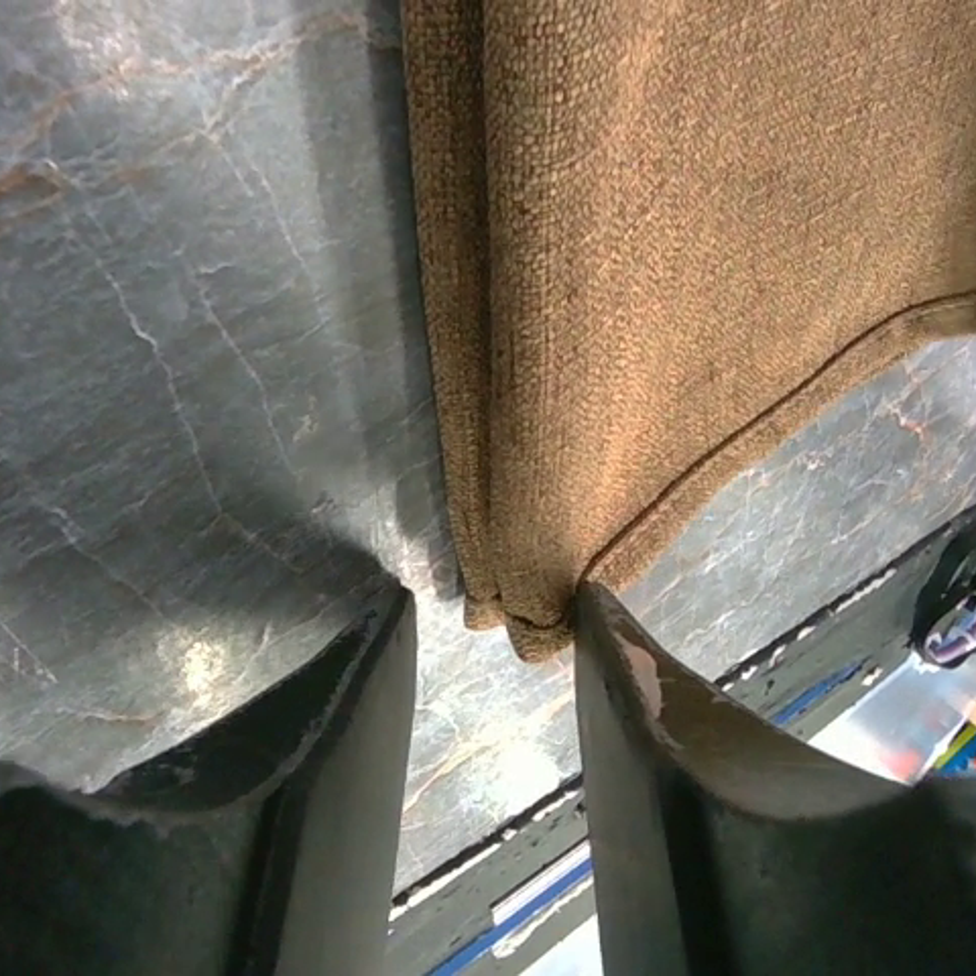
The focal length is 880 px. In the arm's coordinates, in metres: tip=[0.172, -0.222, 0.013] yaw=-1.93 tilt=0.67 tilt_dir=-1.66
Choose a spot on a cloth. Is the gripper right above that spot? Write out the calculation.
Cloth: pixel (753, 192)
Spot straight below the gripper: (475, 587)
Gap right in the image ~ 0.056 m
Gap up in the image ~ 0.056 m
Image right, in the arm's axes = (cos(yaw), sin(yaw)) = (cos(-1.93), sin(-1.93)) = (-0.352, -0.936)
Image up, in the arm's axes = (-sin(yaw), cos(yaw)) = (0.936, -0.352)
Move = gap right * image right + gap up * image up = 0.056 * (-0.352, -0.936) + 0.056 * (0.936, -0.352) = (0.033, -0.072) m
Goal = tip + move = (0.172, -0.222) + (0.033, -0.072) = (0.205, -0.294) m
Distance to move = sqrt(0.033**2 + (-0.072)**2) = 0.079 m
Lined up (within 0.02 m)? 0.079 >= 0.02, so no
